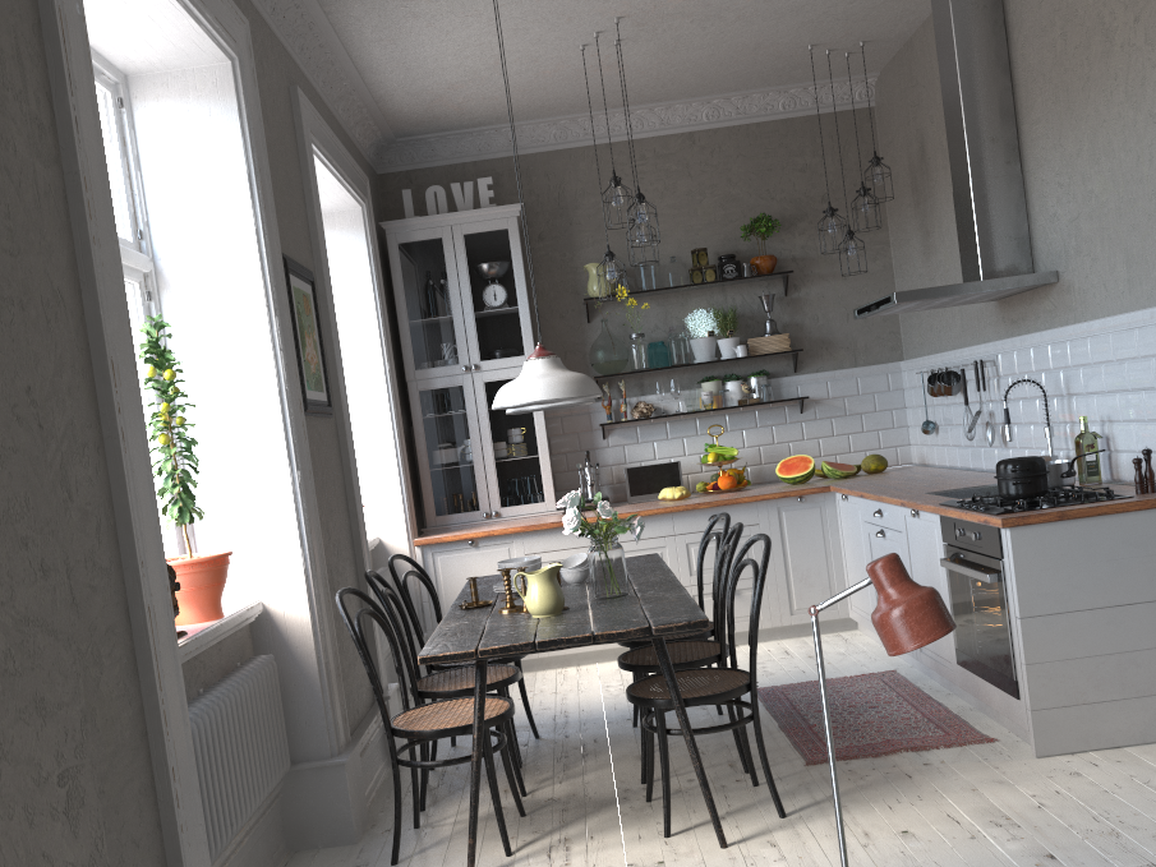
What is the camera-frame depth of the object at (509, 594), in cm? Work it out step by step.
Opposite edges: (507, 566), (507, 614)
True size parallel to the image plane: about 17.2 cm
Size in the image = 614 - 566 = 48 px
Focal length: about 1130 px
Depth = focal length * true size / size in the image = 1130 * 17.2 / 48 = 404.9 cm
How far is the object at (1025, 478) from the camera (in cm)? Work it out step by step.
Opposite edges: (996, 477), (1047, 477)
True size parallel to the image plane: about 18.8 cm
Size in the image = 1047 - 996 = 51 px
Depth = focal length * true size / size in the image = 1130 * 18.8 / 51 = 416.5 cm
